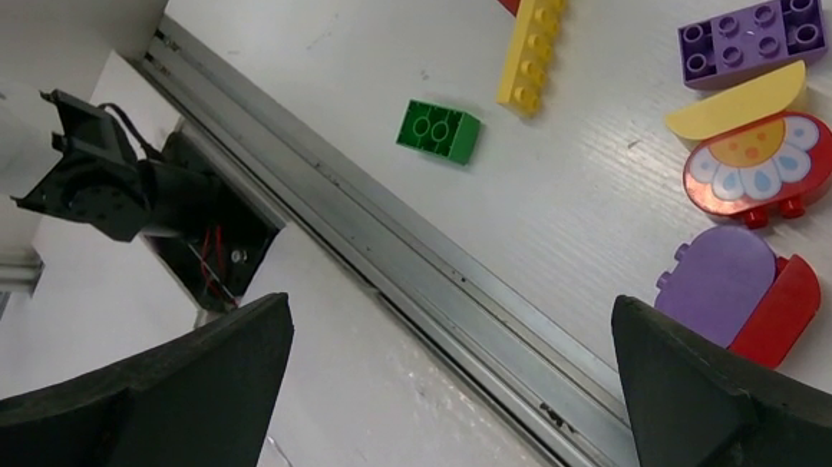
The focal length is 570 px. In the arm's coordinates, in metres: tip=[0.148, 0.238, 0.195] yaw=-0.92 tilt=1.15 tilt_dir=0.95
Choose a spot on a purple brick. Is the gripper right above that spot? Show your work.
Purple brick: at (722, 277)
Going straight down, the gripper lands at: (651, 327)
Error right in the picture ≈ 0.042 m
Error up in the picture ≈ 0.020 m
Picture right, in the arm's axes = (cos(yaw), sin(yaw)) = (cos(-0.92), sin(-0.92)) = (0.606, -0.796)
Picture up, in the arm's axes = (-sin(yaw), cos(yaw)) = (0.796, 0.606)
Move = error right · picture right + error up · picture up = 0.042 · (0.606, -0.796) + 0.020 · (0.796, 0.606) = (0.041, -0.021) m
Target = tip + move = (0.148, 0.238) + (0.041, -0.021) = (0.189, 0.217) m
Distance to move = √(0.041² + (-0.021)²) = 0.046 m
Lined up (within 0.02 m)? 0.046 ≥ 0.02, so no
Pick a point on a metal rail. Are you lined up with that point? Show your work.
Metal rail: at (531, 370)
Going straight down, the gripper lands at: (651, 327)
Error right in the picture ≈ -0.075 m
Error up in the picture ≈ -0.024 m
Picture right, in the arm's axes = (cos(yaw), sin(yaw)) = (cos(-0.92), sin(-0.92)) = (0.606, -0.796)
Picture up, in the arm's axes = (-sin(yaw), cos(yaw)) = (0.796, 0.606)
Move = error right · picture right + error up · picture up = -0.075 · (0.606, -0.796) + (-0.024) · (0.796, 0.606) = (-0.065, 0.045) m
Target = tip + move = (0.148, 0.238) + (-0.065, 0.045) = (0.083, 0.283) m
Distance to move = √((-0.065)² + 0.045²) = 0.079 m
Lined up (within 0.02 m)? 0.079 ≥ 0.02, so no
